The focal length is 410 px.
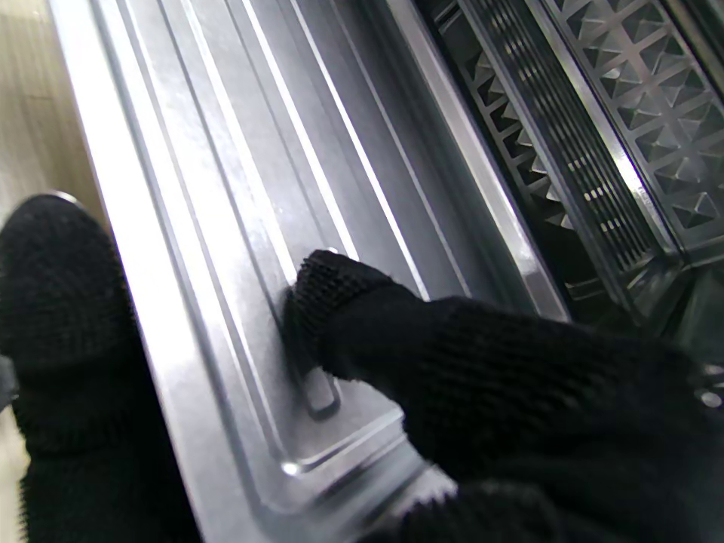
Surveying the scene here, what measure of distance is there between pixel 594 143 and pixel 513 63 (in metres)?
0.07

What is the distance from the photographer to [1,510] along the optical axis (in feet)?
0.32

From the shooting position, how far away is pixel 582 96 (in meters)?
0.24

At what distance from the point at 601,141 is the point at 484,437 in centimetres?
23.0

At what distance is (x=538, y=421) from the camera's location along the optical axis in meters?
0.06

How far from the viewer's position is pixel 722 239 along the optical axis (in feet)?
0.72

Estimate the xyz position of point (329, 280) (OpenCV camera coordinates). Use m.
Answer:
(-0.008, 0.002, 0.102)

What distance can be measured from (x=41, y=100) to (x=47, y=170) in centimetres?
2.9

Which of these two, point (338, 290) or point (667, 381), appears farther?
point (338, 290)

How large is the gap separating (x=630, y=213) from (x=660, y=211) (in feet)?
0.04

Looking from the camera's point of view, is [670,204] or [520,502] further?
[670,204]

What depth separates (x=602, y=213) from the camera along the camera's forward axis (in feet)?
0.81

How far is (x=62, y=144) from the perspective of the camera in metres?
0.14

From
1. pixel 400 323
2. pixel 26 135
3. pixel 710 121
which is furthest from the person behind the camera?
pixel 710 121

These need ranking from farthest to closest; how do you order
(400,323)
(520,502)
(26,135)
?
(26,135) > (400,323) > (520,502)

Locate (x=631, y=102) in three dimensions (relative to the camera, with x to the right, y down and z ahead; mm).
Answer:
(145, -92, 231)

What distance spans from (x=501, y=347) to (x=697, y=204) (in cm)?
22.3

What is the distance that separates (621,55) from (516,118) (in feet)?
0.19

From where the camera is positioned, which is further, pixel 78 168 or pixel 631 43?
pixel 631 43

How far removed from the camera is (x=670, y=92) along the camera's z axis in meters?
0.22

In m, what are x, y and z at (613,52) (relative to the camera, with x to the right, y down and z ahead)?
(0.136, -0.119, 0.231)

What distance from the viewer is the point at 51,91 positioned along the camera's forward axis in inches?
5.65

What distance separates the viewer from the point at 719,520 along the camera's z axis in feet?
0.17
